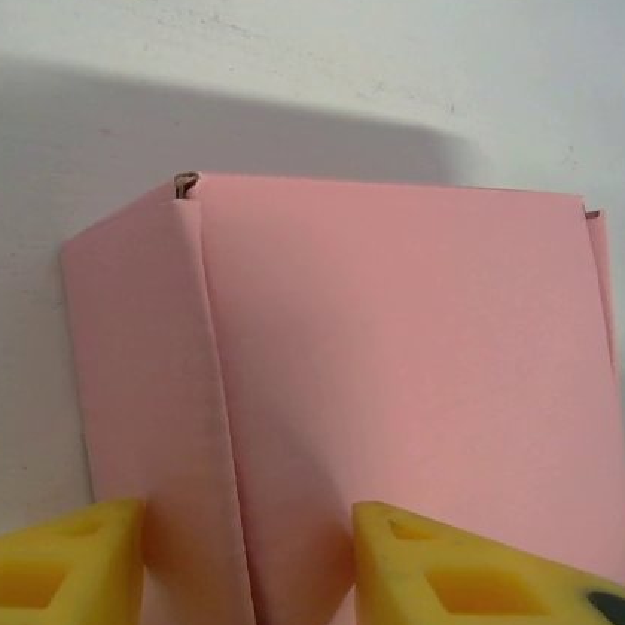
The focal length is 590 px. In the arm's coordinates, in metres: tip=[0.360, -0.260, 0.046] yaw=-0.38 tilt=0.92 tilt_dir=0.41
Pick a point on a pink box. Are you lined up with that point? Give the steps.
Pink box: at (302, 348)
Spot straight below the gripper: (248, 528)
Gap right in the image ≈ 0.002 m
Gap up in the image ≈ 0.028 m
Image right, in the arm's axes = (cos(yaw), sin(yaw)) = (cos(-0.38), sin(-0.38)) = (0.929, -0.371)
Image up, in the arm's axes = (-sin(yaw), cos(yaw)) = (0.371, 0.929)
Move = gap right · image right + gap up · image up = 0.002 · (0.929, -0.371) + 0.028 · (0.371, 0.929) = (0.012, 0.025) m
Goal = tip + move = (0.360, -0.260) + (0.012, 0.025) = (0.372, -0.235) m
Distance to move = √(0.012² + 0.025²) = 0.028 m
Lined up (within 0.02 m)? 0.028 ≥ 0.02, so no
